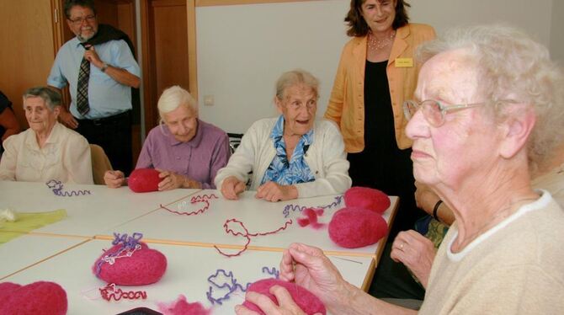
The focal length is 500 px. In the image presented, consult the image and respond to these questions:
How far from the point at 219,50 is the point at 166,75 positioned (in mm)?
1148

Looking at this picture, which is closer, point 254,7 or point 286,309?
point 286,309

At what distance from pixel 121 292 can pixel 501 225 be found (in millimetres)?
868

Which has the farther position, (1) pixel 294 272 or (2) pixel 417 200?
(2) pixel 417 200

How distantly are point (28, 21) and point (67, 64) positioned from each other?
1120 mm

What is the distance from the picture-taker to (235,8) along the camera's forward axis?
4.69 meters

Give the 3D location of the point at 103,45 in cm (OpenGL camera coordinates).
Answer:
(-139, 87, -392)

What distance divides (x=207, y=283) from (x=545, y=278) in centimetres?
83

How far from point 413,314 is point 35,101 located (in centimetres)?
271

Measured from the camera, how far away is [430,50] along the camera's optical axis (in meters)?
0.99

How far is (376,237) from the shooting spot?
1603 mm

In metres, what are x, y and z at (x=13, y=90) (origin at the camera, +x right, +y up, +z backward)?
(-2.66, 0.66, -4.97)

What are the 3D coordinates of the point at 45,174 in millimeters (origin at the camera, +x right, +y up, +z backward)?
(-1440, -105, -3049)

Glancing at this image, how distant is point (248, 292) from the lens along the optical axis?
39.9 inches

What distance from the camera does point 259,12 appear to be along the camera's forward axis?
462 centimetres

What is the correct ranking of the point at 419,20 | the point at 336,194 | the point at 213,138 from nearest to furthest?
the point at 336,194 < the point at 213,138 < the point at 419,20

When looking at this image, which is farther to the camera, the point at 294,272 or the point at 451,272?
the point at 294,272

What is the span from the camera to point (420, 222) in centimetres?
222

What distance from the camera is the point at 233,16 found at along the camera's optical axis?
4719 mm

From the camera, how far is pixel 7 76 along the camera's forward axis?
196 inches

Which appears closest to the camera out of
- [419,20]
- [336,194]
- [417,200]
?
[417,200]

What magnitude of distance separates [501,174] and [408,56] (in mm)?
1824

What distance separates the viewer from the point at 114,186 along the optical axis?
2.63 m
